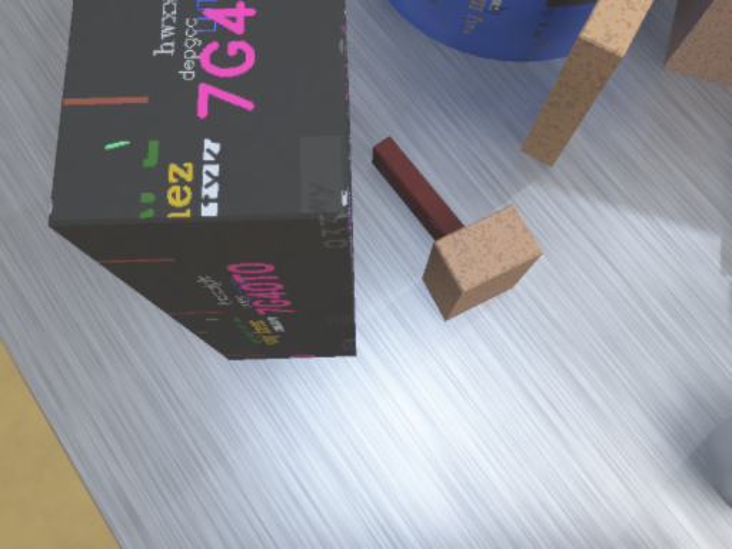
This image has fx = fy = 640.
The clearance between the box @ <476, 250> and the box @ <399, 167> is 5 millimetres.
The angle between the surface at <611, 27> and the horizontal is 0 degrees.
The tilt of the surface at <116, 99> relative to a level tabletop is 0 degrees.
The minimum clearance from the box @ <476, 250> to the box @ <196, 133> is 30 millimetres.
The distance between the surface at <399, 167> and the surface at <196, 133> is 171 millimetres.
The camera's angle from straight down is 16 degrees.
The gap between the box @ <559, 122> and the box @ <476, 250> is 51 millimetres.
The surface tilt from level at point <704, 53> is 90 degrees.
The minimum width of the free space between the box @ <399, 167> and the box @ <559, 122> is 51 millimetres.
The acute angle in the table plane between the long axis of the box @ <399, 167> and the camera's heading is 37 degrees.
